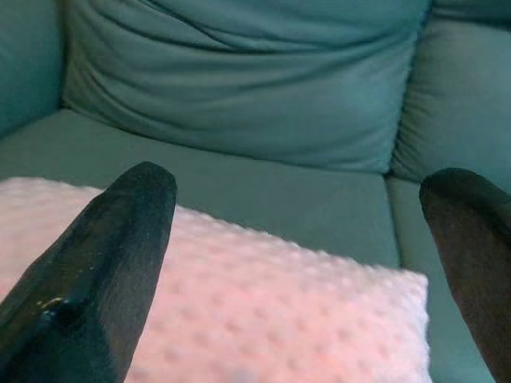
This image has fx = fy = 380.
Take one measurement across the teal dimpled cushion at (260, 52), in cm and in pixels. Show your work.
Real size: about 49.3 cm
Opposite edges: (71, 50), (411, 54)
Apparent size = sqrt((411 - 71)^2 + (54 - 50)^2) = 340 px
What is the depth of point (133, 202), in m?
0.074
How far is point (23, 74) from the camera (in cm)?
52.8
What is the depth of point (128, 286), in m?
0.069
